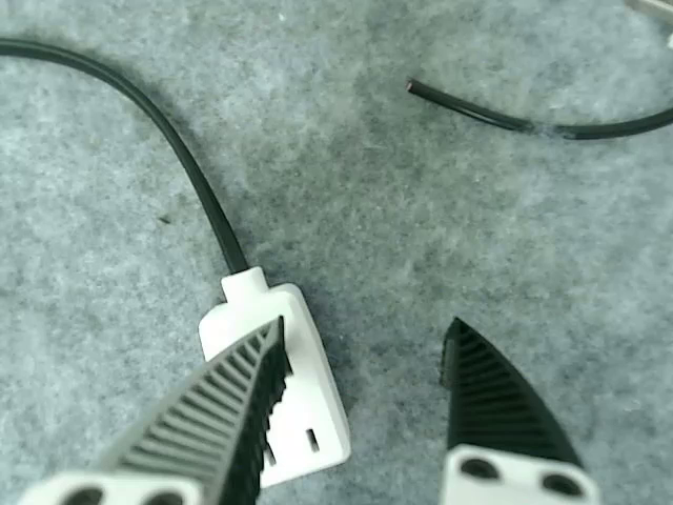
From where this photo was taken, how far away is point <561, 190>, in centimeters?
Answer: approx. 13.7 centimeters
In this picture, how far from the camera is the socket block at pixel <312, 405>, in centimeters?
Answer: approx. 12.7 centimeters
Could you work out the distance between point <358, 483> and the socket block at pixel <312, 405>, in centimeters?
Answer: approx. 3.9 centimeters
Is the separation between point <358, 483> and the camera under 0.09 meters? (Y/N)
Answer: N
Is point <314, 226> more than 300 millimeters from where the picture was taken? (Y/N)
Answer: N
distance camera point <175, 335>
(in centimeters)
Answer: approx. 14.0 centimeters
